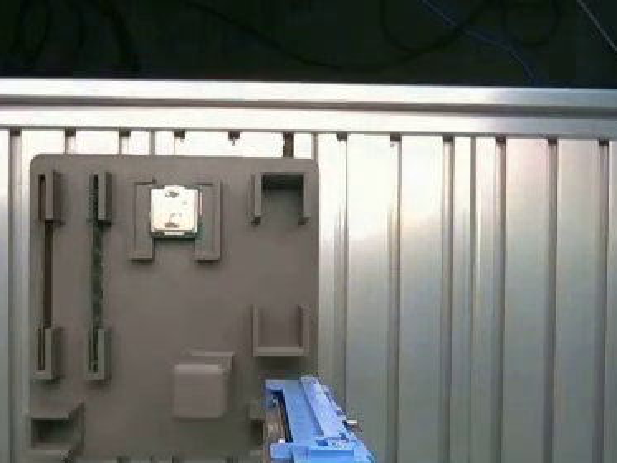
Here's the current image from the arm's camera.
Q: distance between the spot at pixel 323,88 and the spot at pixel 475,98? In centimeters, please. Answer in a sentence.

The distance separating the spot at pixel 323,88 and the spot at pixel 475,98 is roughly 11.3 cm.

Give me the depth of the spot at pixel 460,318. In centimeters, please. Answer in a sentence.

The depth at the spot at pixel 460,318 is 48.7 cm.

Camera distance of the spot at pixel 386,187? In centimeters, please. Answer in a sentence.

Along the camera's viewing axis, the spot at pixel 386,187 is 49.1 cm out.

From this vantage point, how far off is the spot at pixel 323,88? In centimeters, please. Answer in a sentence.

The camera is separated from the spot at pixel 323,88 by 49.1 cm.

